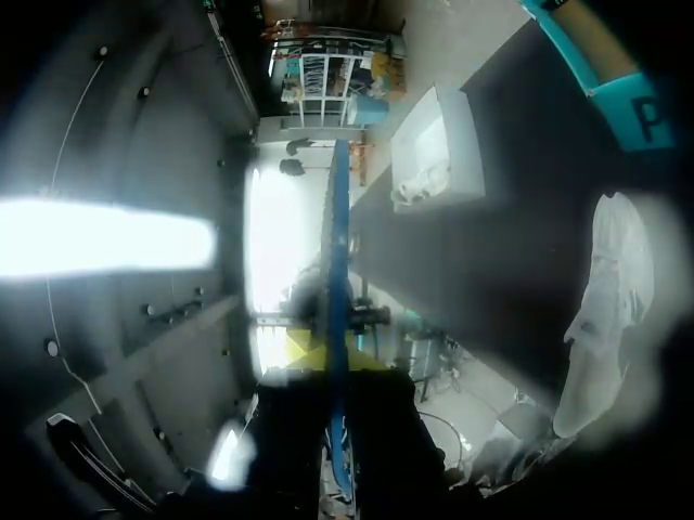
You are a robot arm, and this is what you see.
How much is the distance from point (179, 141) to point (268, 111) (m)?
=> roughly 2.68 metres
When you look at this photo, can you tell me which of the two, point (501, 386) or point (422, 156), is positioned farther away from the camera that took it?
=> point (501, 386)
Find the difference in distance from the camera, point (268, 111) versus point (179, 141). Report lengths in m.
=> roughly 1.88 metres
Compute the depth of point (360, 105) in camera coordinates. Report lengths in m.
=> roughly 2.95 metres
So how far away from us is point (310, 224) in this picture (m)?
=> roughly 4.74 metres
Measure how far point (501, 386) and point (447, 189) are from each other. Report lengths in m.
=> roughly 1.40 metres
Say the depth of point (447, 189). Report lengths in m.
=> roughly 0.42 metres
